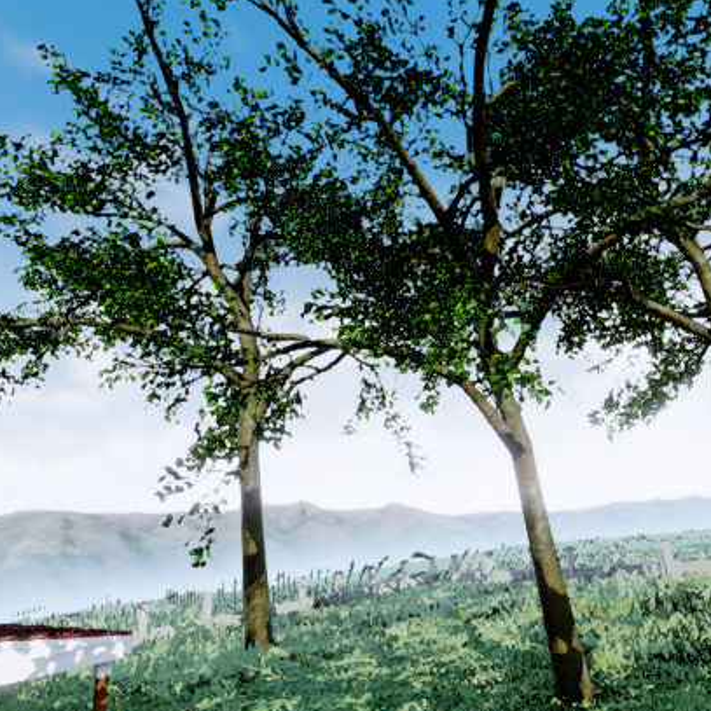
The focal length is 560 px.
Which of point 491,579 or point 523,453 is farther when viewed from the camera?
point 491,579

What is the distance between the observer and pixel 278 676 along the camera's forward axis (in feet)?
63.4

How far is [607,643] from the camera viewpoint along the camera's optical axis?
1593 cm

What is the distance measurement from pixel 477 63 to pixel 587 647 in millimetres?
17401

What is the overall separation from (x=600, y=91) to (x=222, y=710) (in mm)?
18411

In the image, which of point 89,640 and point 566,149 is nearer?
point 89,640

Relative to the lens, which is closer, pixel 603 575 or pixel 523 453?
pixel 523 453

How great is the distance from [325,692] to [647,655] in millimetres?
9331

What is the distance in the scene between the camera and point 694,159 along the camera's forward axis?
11271 millimetres

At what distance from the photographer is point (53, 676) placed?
2460 centimetres

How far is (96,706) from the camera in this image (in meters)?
8.11

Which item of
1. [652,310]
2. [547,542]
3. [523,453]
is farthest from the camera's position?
[652,310]

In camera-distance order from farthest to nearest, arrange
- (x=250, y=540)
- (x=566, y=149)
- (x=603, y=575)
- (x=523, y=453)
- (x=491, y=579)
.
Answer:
(x=491, y=579) → (x=603, y=575) → (x=250, y=540) → (x=523, y=453) → (x=566, y=149)

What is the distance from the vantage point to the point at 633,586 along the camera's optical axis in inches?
1091

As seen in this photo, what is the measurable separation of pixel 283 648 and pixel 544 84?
21.3 meters

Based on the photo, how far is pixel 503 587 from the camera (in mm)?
34703

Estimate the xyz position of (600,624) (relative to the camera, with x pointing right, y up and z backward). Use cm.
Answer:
(905, -985, -1951)

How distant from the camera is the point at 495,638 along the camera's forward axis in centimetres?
2040

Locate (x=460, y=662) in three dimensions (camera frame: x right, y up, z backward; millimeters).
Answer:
(3518, -9912, -17900)

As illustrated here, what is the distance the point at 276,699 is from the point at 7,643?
1131cm

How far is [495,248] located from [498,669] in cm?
1230

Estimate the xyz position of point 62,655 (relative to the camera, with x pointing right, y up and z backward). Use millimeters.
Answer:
(-3690, -3882, -7973)

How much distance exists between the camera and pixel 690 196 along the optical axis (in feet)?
41.8
